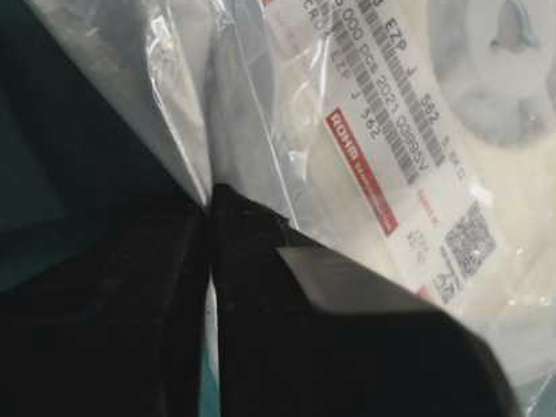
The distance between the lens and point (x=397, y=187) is seven inches.
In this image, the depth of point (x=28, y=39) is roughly six inches.
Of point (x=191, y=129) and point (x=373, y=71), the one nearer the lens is point (x=191, y=129).
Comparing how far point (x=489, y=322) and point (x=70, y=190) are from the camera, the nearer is point (x=70, y=190).
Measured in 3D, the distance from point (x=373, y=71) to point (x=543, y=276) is three inches.
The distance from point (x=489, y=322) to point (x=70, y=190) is four inches.
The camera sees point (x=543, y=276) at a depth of eight inches.
